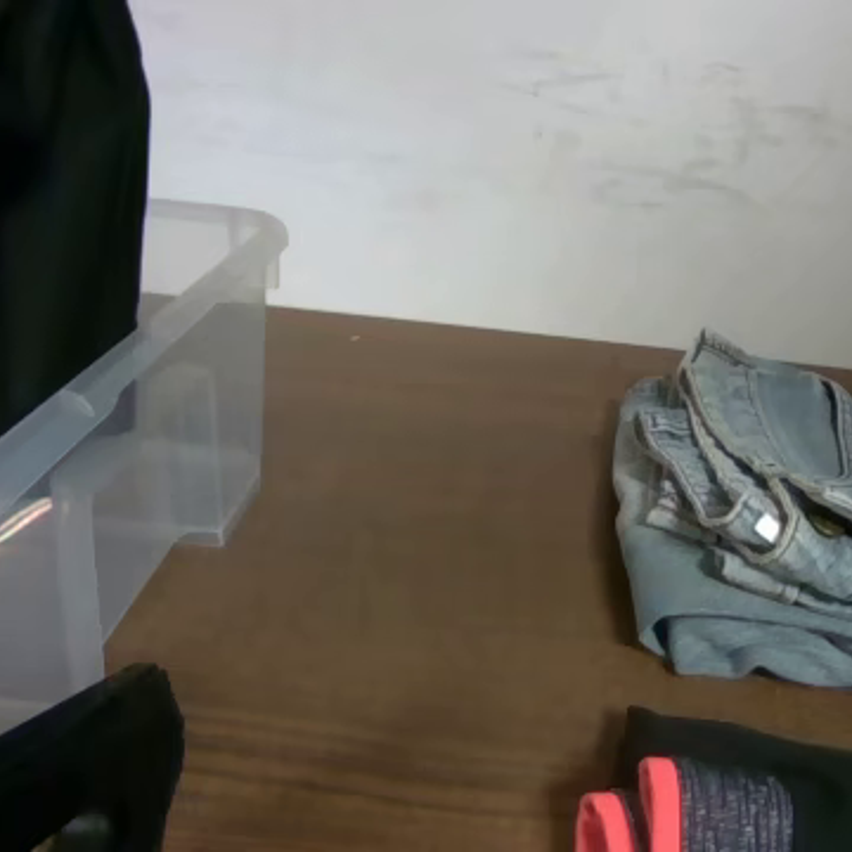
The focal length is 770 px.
Q: Vertical misalignment, gripper frame, to the black garment near x=5, y=285: how much and which way? Answer in inches.
A: up by 0.4 in
Q: What is the remaining forward travel for the fingers to reach the black garment near x=5, y=285?
A) 3.3 in
B) 12.2 in
C) 6.4 in
D) 1.8 in
A: C
Q: Must the end effector translate rightward to align with the black garment near x=5, y=285?
A) Yes
B) No
A: B
